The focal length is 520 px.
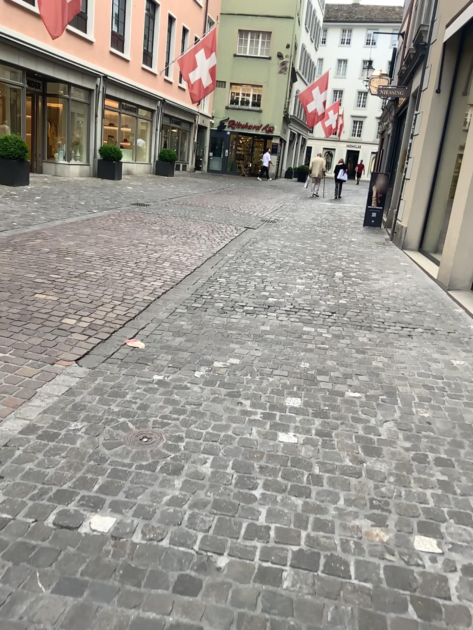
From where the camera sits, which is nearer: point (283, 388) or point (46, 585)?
point (46, 585)

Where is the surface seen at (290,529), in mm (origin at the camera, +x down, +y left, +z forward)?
(820, -204, 1942)

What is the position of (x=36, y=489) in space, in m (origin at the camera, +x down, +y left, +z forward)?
(0.71, 0.78, 2.06)

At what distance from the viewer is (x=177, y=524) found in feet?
6.32

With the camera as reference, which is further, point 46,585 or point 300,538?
point 300,538

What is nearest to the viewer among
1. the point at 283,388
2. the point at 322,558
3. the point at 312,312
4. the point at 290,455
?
the point at 322,558

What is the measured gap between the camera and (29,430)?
2477 mm

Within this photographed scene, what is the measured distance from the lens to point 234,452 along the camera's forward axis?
7.91 ft

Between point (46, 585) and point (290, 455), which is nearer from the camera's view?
point (46, 585)

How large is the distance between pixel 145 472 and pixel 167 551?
46 centimetres

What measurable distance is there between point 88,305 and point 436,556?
3292 mm

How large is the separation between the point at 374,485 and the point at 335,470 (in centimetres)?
18

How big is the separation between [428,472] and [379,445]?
0.27m

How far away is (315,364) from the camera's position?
360cm

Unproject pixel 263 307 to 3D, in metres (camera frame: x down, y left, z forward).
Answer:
(0.00, -0.26, 4.80)

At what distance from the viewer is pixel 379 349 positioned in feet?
13.0

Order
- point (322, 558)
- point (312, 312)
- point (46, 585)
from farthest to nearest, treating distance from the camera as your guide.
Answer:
1. point (312, 312)
2. point (322, 558)
3. point (46, 585)

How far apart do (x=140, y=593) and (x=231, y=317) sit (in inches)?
118

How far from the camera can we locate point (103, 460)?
2.27 metres

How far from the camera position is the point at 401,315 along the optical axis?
4.86 meters

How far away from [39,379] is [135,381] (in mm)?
542

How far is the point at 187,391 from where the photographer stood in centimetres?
302

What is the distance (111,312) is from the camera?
428cm
